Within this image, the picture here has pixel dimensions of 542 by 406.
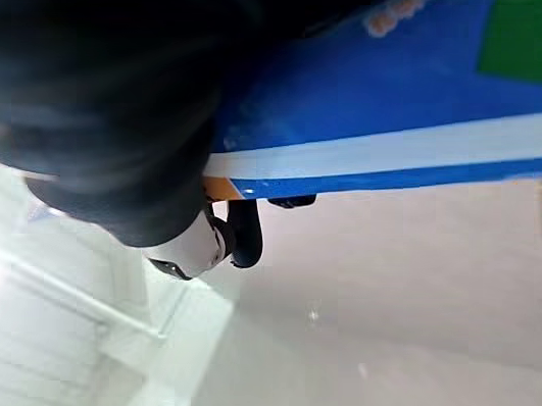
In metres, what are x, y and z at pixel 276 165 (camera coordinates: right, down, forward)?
(0.001, -0.009, 0.081)

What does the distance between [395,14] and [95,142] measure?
0.186ft

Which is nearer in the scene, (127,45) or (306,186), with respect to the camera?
(127,45)

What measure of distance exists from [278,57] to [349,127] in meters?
0.02

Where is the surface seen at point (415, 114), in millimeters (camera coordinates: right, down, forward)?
(27, -16, 63)

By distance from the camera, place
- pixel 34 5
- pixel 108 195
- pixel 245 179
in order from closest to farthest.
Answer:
pixel 34 5
pixel 108 195
pixel 245 179

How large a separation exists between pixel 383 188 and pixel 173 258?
2.36 inches

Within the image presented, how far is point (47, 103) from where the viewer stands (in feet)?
0.17

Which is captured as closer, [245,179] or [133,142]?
[133,142]

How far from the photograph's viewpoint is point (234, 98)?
73 mm

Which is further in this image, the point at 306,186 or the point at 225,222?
the point at 225,222

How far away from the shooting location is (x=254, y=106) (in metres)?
0.07

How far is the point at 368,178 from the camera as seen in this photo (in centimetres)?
7.8

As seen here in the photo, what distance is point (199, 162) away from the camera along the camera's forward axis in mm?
77

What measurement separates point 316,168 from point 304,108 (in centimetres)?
1.5

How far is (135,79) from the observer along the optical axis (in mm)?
54

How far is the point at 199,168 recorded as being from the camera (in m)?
0.08

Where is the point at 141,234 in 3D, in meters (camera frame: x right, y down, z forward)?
(-0.032, 0.008, 0.078)

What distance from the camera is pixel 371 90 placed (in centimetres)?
6.3

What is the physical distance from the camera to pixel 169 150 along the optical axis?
0.07m

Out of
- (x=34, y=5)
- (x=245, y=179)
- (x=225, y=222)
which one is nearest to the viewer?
(x=34, y=5)

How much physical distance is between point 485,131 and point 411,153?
0.040ft
